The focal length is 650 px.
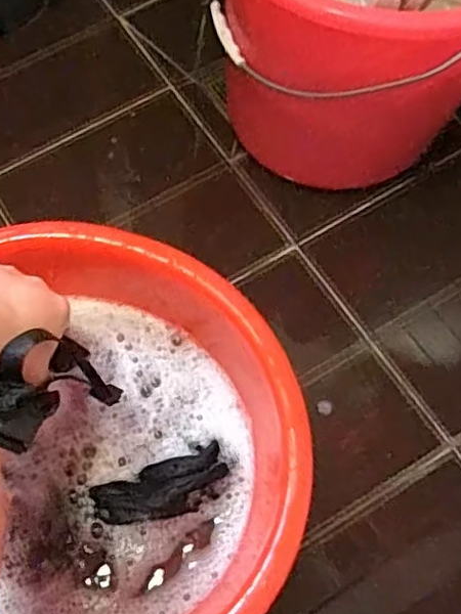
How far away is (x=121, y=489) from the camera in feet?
1.70

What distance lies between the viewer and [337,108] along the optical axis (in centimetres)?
84.0

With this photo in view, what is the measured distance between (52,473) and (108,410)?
0.07 metres

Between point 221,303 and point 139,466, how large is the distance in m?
0.16

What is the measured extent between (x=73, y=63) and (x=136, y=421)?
0.60 m

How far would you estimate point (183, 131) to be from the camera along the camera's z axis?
2.934 ft

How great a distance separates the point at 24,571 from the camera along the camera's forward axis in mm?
490

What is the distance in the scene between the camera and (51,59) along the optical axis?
91.7cm

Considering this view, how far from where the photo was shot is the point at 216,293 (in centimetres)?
48.8

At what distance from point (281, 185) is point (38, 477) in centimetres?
52.5

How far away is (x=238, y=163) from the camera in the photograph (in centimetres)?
88.4

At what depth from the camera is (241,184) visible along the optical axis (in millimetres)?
867

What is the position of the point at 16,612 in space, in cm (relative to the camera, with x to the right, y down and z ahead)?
(-16.8, 24.0, 47.8)

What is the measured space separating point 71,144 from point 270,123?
269mm

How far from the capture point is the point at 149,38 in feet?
3.12

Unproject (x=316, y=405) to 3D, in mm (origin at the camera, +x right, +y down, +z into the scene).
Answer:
(94, 116, 770)

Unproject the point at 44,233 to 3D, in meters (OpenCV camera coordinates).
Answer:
(-0.148, -0.057, 0.495)

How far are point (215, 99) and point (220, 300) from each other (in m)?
0.52
